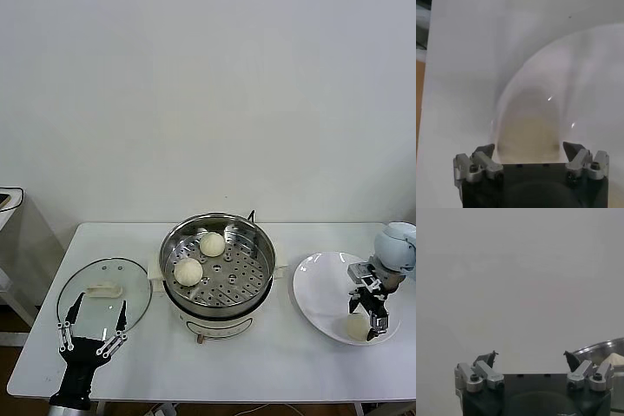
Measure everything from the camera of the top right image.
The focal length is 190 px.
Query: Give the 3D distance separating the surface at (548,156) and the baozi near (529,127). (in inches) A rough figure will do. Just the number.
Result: 2
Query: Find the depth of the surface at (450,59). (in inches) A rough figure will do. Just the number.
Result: 11
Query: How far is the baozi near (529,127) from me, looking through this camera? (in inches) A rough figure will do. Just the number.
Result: 10
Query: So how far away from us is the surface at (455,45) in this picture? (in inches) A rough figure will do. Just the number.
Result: 11
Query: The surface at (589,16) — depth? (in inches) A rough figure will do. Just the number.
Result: 10
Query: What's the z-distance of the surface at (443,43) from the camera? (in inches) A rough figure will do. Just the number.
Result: 11
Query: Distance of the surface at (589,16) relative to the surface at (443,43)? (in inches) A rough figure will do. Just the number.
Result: 8
